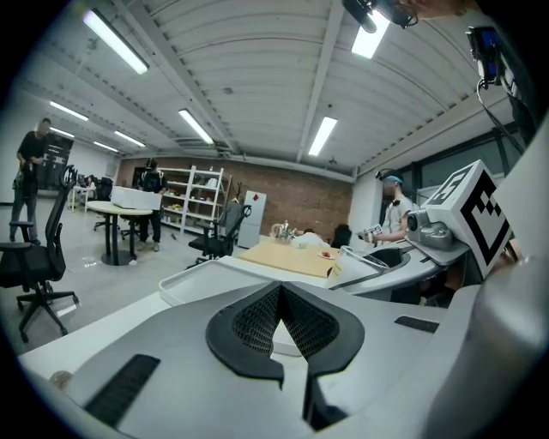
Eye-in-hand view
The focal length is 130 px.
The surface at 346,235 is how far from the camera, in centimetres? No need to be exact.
344 cm.

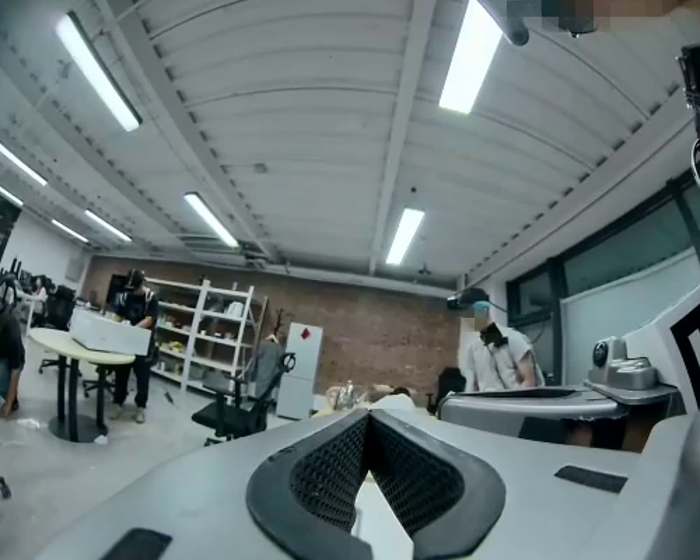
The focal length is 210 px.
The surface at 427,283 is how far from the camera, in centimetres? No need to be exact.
414 cm.

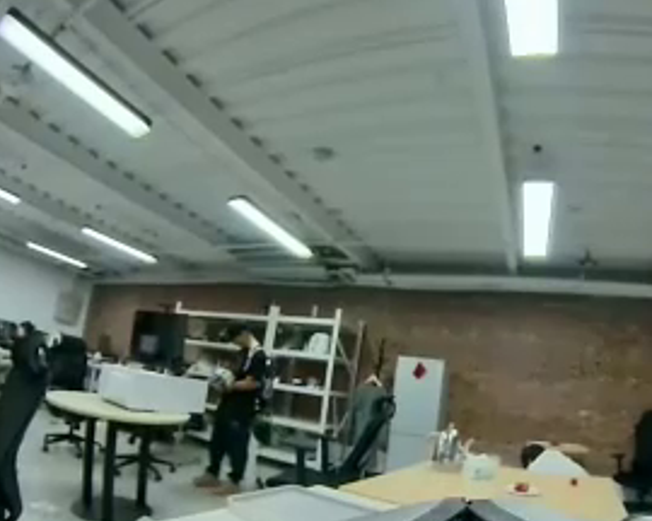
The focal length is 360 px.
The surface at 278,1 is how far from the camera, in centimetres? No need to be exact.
182 cm.

